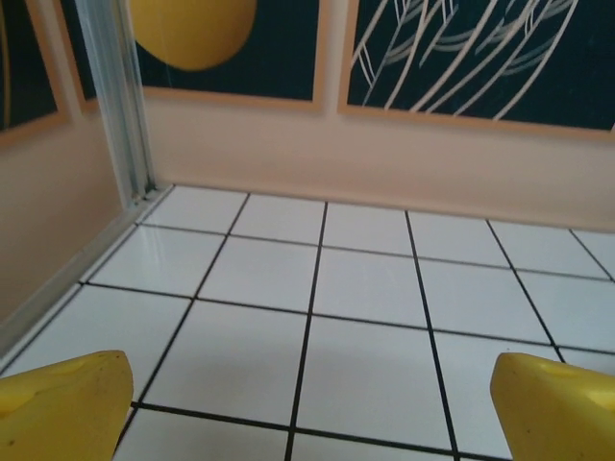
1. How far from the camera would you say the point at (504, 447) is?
23.1 cm
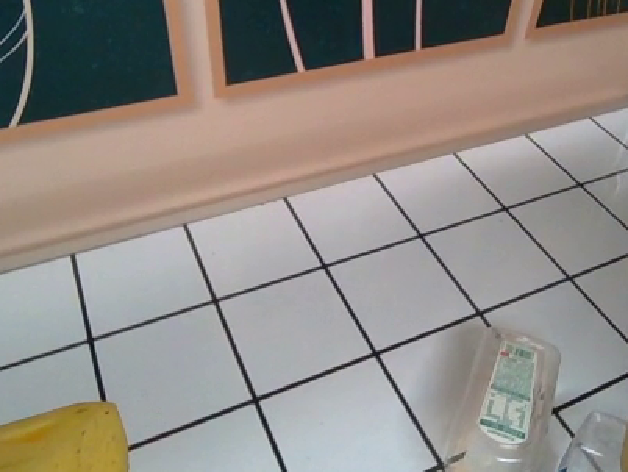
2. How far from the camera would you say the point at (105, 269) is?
55.0 cm
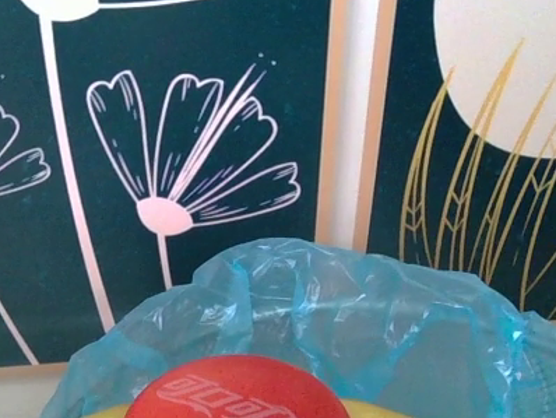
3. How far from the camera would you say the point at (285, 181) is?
40.8 cm
